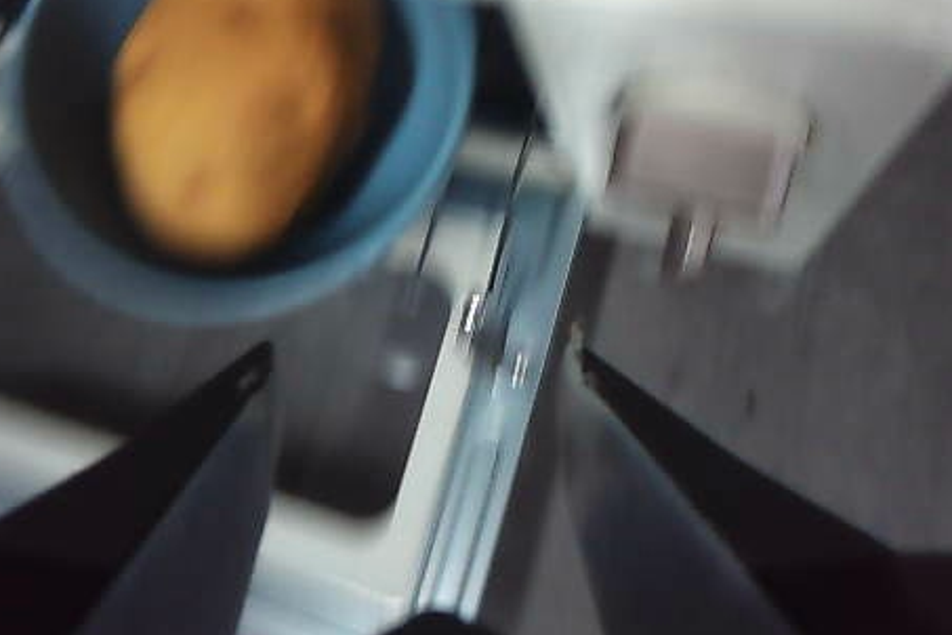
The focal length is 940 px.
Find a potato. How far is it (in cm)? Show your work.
Location: (246, 62)
Opposite edges: (114, 85), (353, 139)
Span in the image = sqrt((353 - 114)^2 + (139 - 85)^2) = 245 px
Physical span ≈ 6.1 cm
Depth = focal length * physical span / span in the image = 940 * 6.1 / 245 = 23.4 cm
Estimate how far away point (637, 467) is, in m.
0.099
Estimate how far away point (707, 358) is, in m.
0.320
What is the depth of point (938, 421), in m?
0.300
